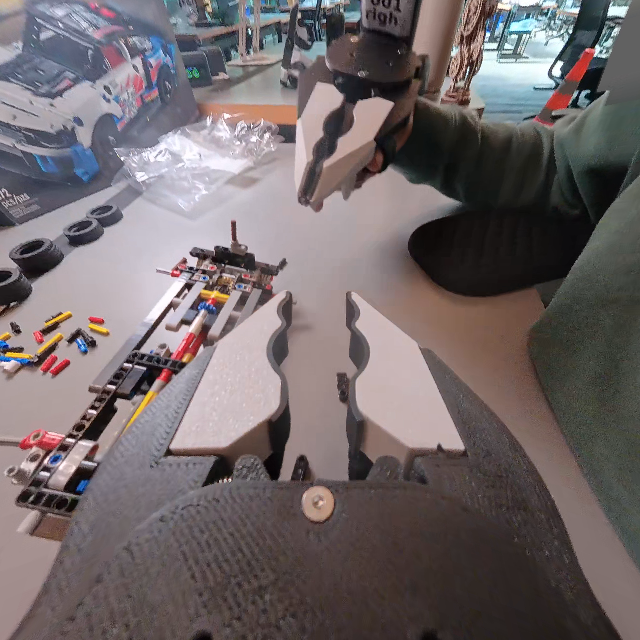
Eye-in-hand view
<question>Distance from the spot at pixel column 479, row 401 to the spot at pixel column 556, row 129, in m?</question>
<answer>Just about 0.401 metres.</answer>
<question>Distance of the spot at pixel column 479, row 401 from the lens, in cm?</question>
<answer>Approximately 7.6 centimetres.</answer>
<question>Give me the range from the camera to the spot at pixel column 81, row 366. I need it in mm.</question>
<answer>240 millimetres.</answer>
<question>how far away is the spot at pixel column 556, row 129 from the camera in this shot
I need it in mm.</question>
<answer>It's about 306 millimetres away.</answer>
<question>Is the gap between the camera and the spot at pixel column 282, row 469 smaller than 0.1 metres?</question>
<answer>no</answer>
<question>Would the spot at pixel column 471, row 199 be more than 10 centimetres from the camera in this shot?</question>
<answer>yes</answer>
